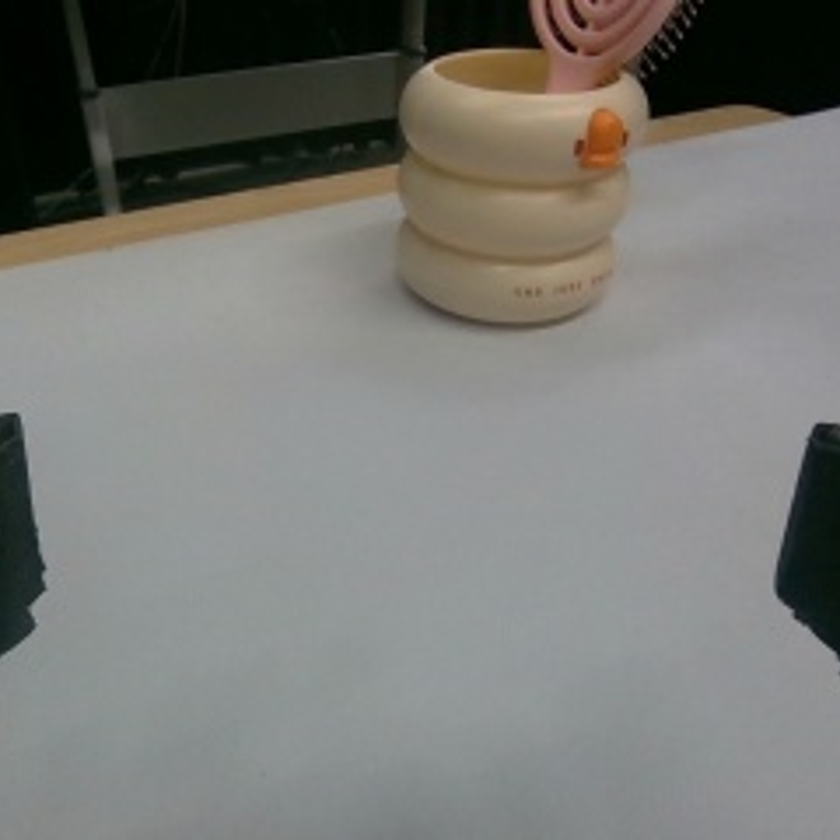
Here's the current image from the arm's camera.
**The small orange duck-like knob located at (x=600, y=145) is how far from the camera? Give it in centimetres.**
28.9 centimetres

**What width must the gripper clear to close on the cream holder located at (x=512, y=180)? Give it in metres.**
0.098 metres

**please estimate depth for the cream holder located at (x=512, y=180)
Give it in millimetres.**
302 millimetres

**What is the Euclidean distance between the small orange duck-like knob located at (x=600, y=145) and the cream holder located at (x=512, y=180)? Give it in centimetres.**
3.5 centimetres

